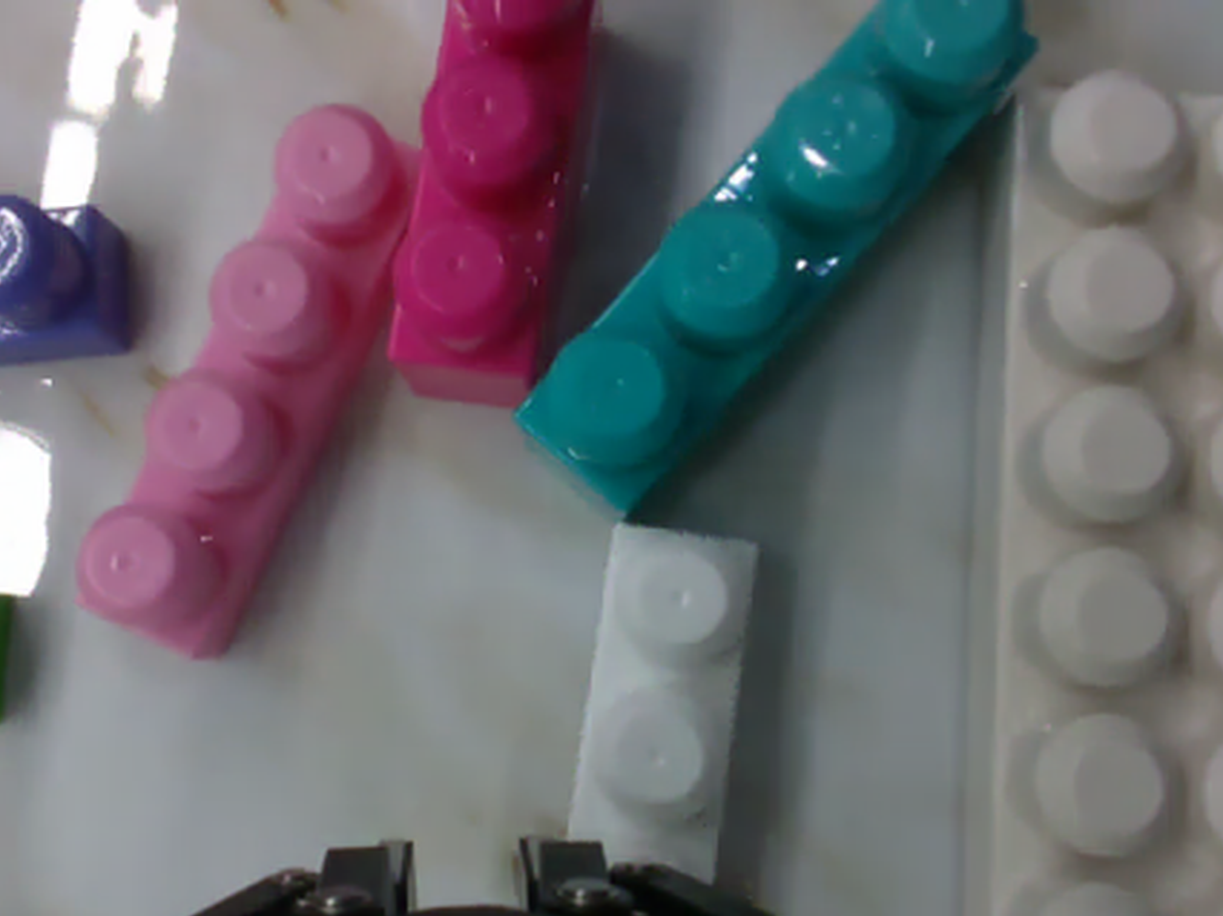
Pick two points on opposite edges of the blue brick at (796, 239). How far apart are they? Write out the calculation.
Actual size ≈ 3.2 cm
Edges: (725, 176), (843, 281)
Size in pixels = √((843 - 725)² + (281 - 176)²) = 158 px
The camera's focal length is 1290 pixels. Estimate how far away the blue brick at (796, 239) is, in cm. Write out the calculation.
Distance from the camera = focal length × actual size / size in pixels = 1290 × 3.2 / 158 = 26.1 cm
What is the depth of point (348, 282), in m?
0.292
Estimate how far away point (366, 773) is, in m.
0.300
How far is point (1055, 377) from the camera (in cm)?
26.5
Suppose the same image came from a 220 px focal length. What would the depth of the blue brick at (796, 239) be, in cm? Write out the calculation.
Distance from the camera = focal length × actual size / size in pixels = 220 × 3.2 / 158 = 4.5 cm
